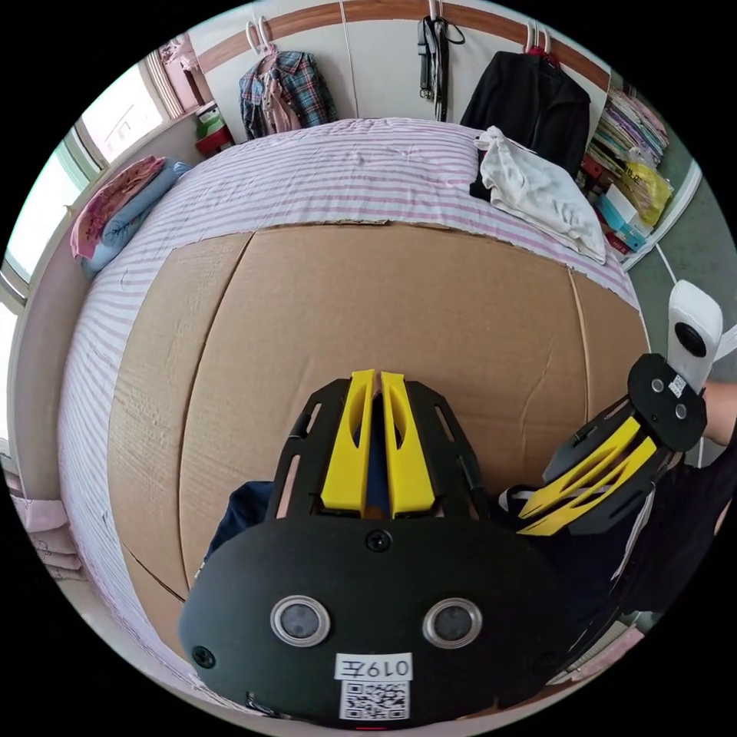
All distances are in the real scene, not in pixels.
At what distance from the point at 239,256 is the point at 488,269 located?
0.397 meters

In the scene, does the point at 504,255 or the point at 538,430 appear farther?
the point at 504,255

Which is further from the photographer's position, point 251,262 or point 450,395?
point 251,262

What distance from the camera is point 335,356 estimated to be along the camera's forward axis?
0.784 ft

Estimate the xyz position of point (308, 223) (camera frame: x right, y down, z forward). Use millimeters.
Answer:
(-106, -248, 298)

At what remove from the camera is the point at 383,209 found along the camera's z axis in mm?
324

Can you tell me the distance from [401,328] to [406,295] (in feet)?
0.144

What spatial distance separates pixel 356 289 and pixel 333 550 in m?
0.261

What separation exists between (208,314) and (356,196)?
350 mm

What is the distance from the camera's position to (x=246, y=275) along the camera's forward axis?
11.19 inches

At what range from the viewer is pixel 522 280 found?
24.3 centimetres

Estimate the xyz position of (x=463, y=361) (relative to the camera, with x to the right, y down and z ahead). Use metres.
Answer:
(0.100, -0.012, 0.225)

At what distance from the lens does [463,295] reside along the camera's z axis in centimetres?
24.3

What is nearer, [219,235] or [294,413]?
[294,413]

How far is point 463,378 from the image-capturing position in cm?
22.1

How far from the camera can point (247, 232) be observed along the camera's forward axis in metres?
0.314

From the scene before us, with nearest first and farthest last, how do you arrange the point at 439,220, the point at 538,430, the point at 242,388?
the point at 538,430
the point at 242,388
the point at 439,220

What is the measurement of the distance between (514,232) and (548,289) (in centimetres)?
14.8

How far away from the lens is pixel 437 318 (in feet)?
0.784

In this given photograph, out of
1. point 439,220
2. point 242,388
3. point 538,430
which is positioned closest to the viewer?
point 538,430

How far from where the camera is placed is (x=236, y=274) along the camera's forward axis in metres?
0.288

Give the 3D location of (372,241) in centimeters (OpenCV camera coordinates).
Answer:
(0.1, -18.7, 27.4)

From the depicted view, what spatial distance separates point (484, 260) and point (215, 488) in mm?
477
